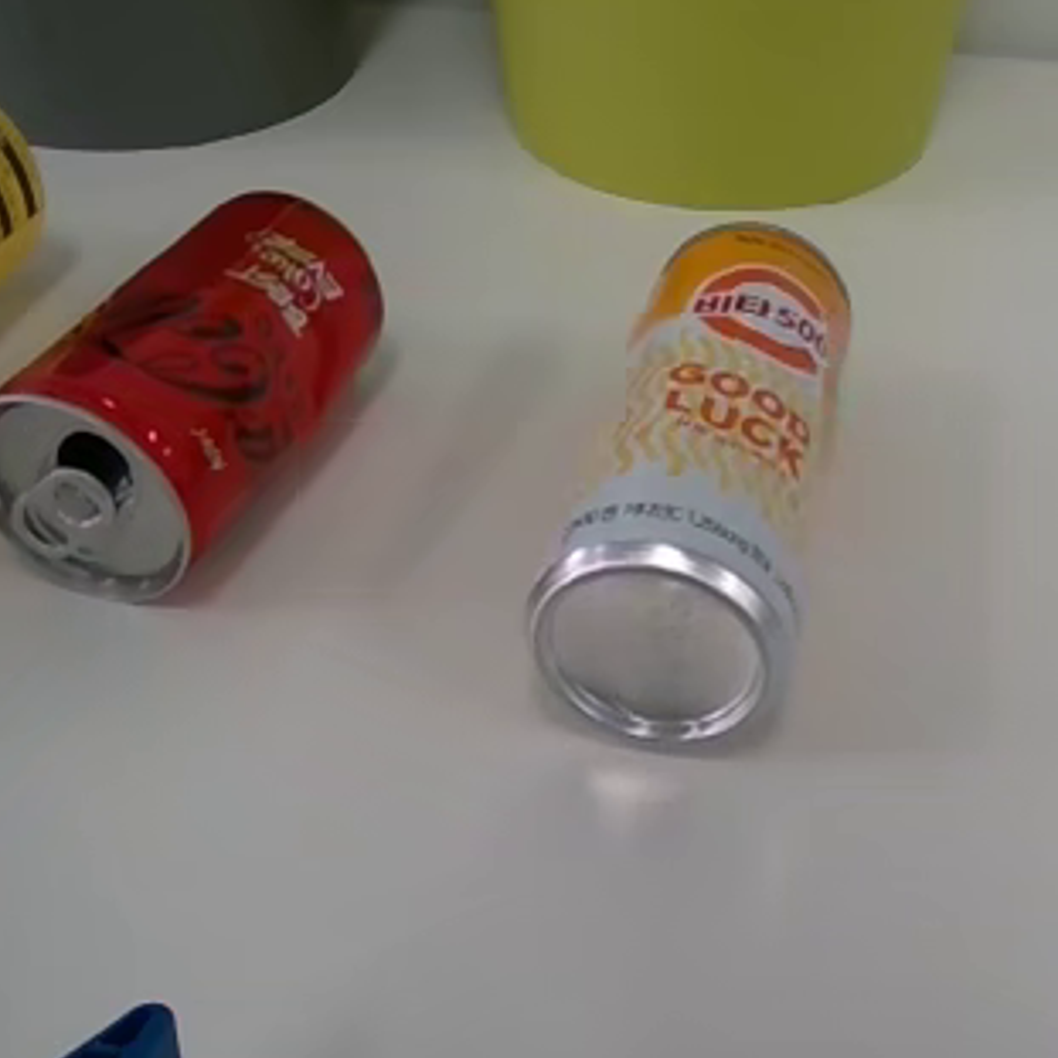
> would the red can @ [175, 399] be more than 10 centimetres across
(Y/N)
N
